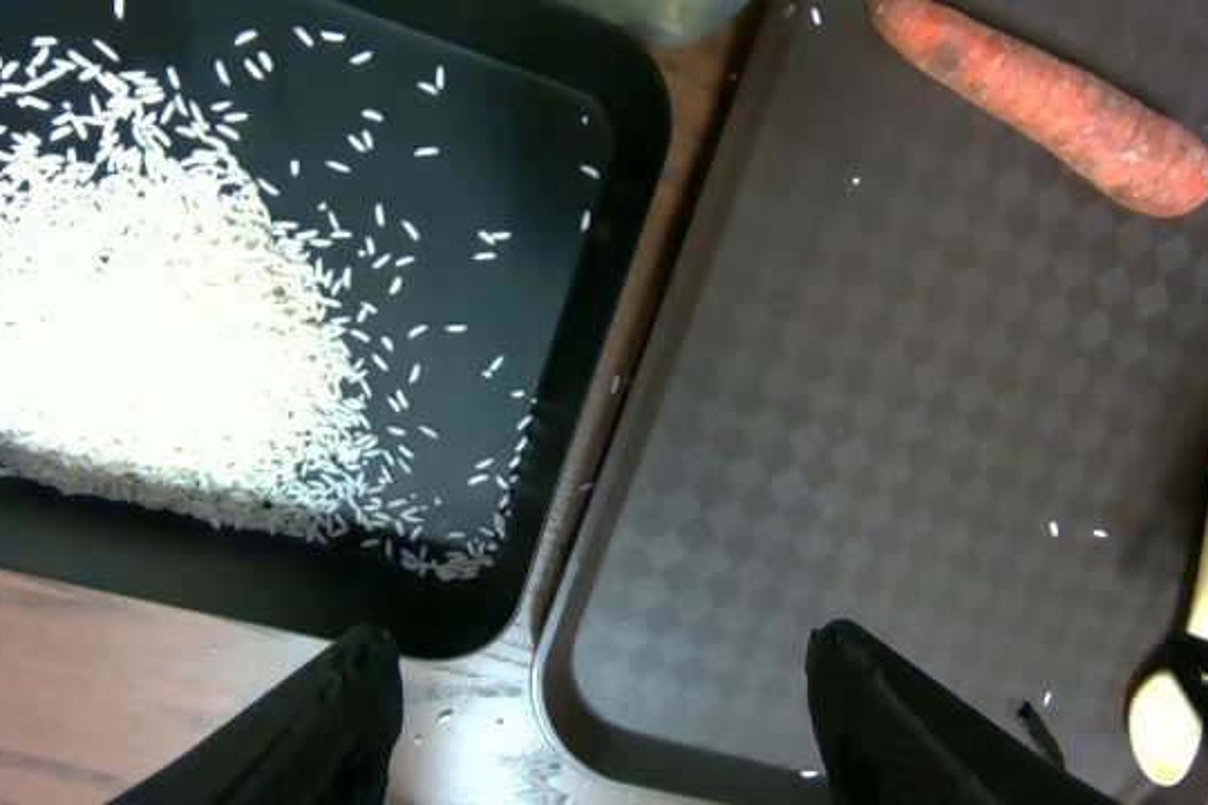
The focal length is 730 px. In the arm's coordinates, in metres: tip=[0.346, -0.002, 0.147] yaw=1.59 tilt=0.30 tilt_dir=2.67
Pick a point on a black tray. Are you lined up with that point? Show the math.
Black tray: at (564, 108)
Spot straight below the gripper: (529, 416)
Offset right in the picture ~ 0.011 m
Offset up in the picture ~ 0.098 m
Picture right, in the arm's axes = (cos(yaw), sin(yaw)) = (cos(1.59), sin(1.59)) = (-0.019, 1.000)
Picture up, in the arm's axes = (-sin(yaw), cos(yaw)) = (-1.000, -0.019)
Move = offset right * picture right + offset up * picture up = 0.011 * (-0.019, 1.000) + 0.098 * (-1.000, -0.019) = (-0.098, 0.009) m
Goal = tip + move = (0.346, -0.002) + (-0.098, 0.009) = (0.248, 0.007) m
Distance to move = sqrt((-0.098)**2 + 0.009**2) = 0.098 m
Lined up (within 0.02 m)? 0.098 >= 0.02, so no
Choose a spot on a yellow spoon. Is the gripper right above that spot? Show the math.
Yellow spoon: at (1166, 727)
Spot straight below the gripper: (529, 416)
Offset right in the picture ~ 0.260 m
Offset up in the picture ~ -0.135 m
Picture right, in the arm's axes = (cos(yaw), sin(yaw)) = (cos(1.59), sin(1.59)) = (-0.019, 1.000)
Picture up, in the arm's axes = (-sin(yaw), cos(yaw)) = (-1.000, -0.019)
Move = offset right * picture right + offset up * picture up = 0.260 * (-0.019, 1.000) + (-0.135) * (-1.000, -0.019) = (0.130, 0.263) m
Goal = tip + move = (0.346, -0.002) + (0.130, 0.263) = (0.476, 0.261) m
Distance to move = sqrt(0.130**2 + 0.263**2) = 0.293 m
Lined up (within 0.02 m)? 0.293 >= 0.02, so no
